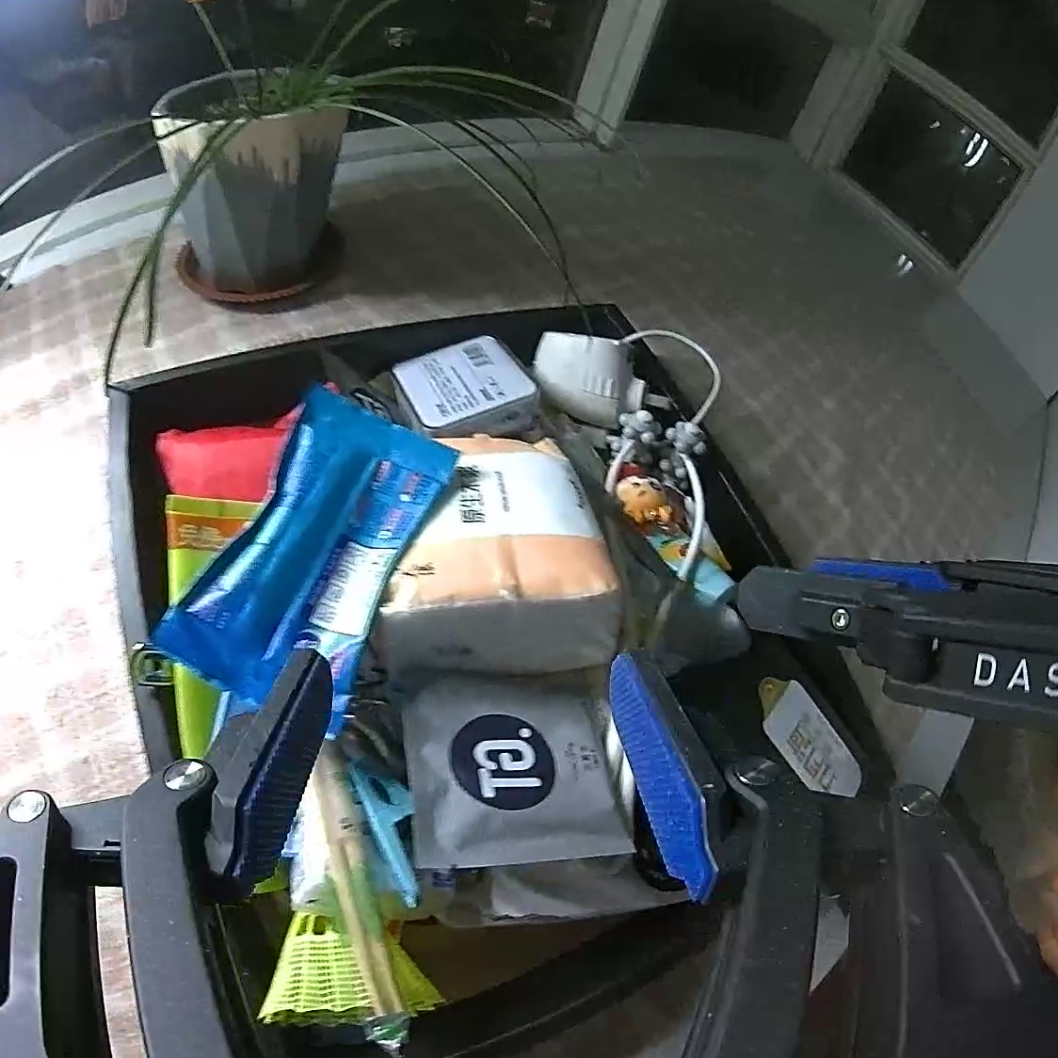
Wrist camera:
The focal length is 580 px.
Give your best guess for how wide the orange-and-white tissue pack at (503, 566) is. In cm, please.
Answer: Around 7.5 centimetres.
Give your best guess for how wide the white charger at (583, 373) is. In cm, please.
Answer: Around 5.8 centimetres.
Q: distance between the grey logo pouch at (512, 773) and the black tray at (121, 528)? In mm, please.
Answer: Around 202 millimetres.
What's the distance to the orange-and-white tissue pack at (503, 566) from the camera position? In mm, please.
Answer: Around 202 millimetres.
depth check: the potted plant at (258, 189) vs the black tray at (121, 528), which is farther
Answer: The potted plant.
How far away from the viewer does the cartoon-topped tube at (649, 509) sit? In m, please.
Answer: Around 0.287 metres.
